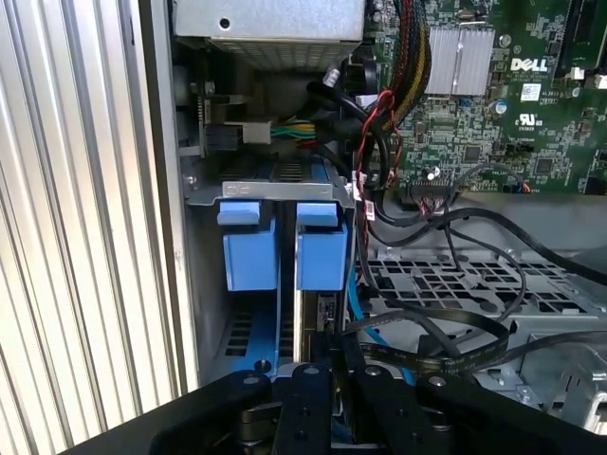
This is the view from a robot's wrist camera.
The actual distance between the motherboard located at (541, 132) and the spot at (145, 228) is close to 12.9 inches.
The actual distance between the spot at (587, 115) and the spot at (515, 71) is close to 2.6 inches.
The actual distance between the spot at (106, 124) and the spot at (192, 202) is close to 8.0 inches.
